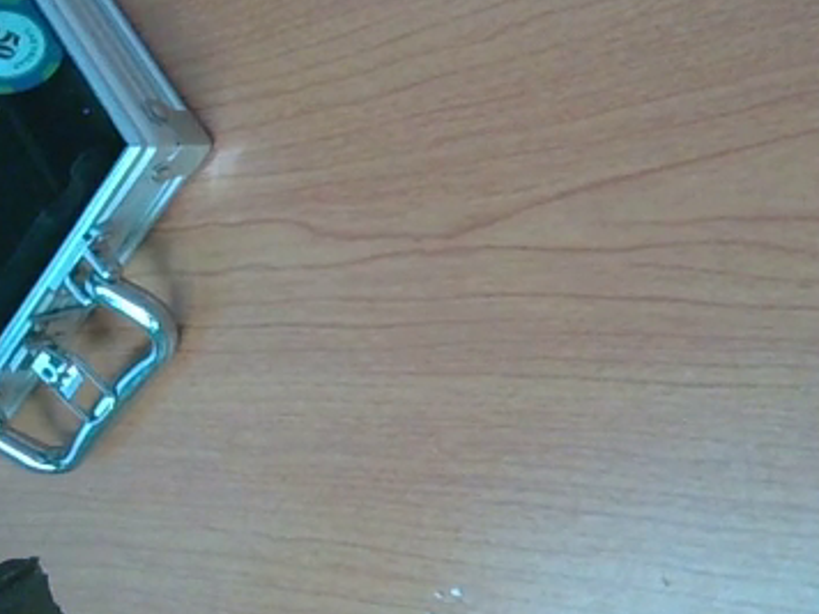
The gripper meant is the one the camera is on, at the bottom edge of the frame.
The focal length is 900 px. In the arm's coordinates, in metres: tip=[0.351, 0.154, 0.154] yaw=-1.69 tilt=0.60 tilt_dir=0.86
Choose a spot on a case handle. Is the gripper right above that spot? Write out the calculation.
Case handle: pixel (49, 359)
Where the gripper would land: (789, 366)
Error right in the picture ≈ -0.251 m
Error up in the picture ≈ -0.021 m
Picture right, in the arm's axes = (cos(yaw), sin(yaw)) = (cos(-1.69), sin(-1.69)) = (-0.119, -0.993)
Picture up, in the arm's axes = (-sin(yaw), cos(yaw)) = (0.993, -0.119)
Move = error right · picture right + error up · picture up = -0.251 · (-0.119, -0.993) + (-0.021) · (0.993, -0.119) = (0.009, 0.252) m
New position = tip + move = (0.351, 0.154) + (0.009, 0.252) = (0.360, 0.406) m
Distance to move = √(0.009² + 0.252²) = 0.252 m
Lined up (within 0.02 m)? 0.252 ≥ 0.02, so no
